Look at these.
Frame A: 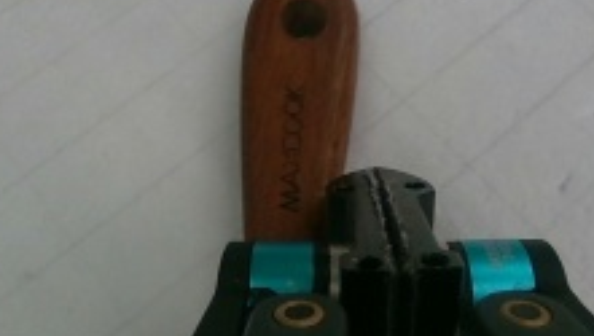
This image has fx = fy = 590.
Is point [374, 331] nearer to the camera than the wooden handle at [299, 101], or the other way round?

point [374, 331]

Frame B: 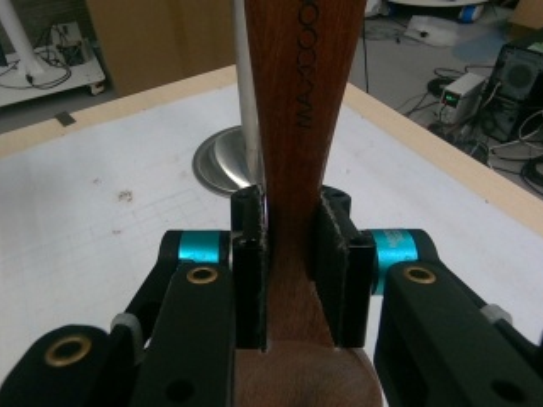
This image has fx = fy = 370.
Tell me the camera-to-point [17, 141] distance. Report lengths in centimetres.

53.0

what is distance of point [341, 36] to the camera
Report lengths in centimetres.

6.7

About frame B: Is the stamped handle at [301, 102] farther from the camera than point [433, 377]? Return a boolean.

true

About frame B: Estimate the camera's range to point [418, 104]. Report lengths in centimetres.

179.4

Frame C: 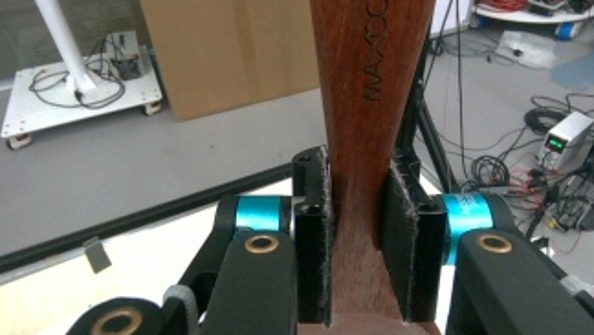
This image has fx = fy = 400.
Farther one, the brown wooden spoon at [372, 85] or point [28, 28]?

point [28, 28]

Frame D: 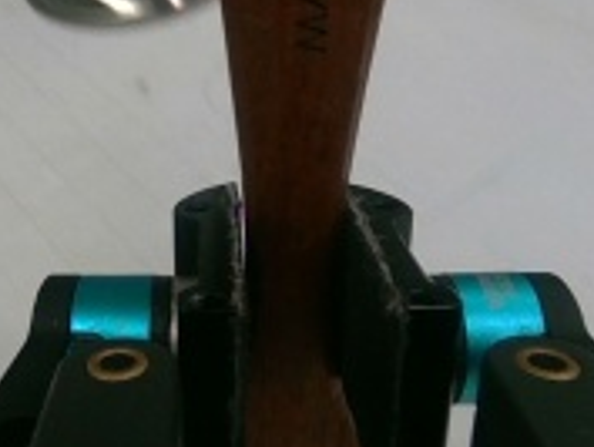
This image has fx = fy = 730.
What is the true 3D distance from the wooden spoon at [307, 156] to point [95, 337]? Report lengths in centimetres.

3.2

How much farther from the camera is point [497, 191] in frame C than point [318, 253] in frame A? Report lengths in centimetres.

130.9

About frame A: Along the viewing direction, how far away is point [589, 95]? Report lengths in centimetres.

12.4

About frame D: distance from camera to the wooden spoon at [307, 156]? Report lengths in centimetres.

8.4

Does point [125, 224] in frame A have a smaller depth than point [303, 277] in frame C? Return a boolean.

false

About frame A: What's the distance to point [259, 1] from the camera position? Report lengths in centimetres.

12.2

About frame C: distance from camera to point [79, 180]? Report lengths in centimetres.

158.0

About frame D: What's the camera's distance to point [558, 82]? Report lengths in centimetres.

36.0

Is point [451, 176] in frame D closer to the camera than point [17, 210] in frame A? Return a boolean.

false

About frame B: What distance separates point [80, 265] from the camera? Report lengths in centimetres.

35.2

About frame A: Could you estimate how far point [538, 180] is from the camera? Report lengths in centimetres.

11.7

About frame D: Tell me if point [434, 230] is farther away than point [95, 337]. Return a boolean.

true

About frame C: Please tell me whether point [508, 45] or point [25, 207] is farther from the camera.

point [508, 45]

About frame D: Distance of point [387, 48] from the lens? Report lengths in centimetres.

38.4

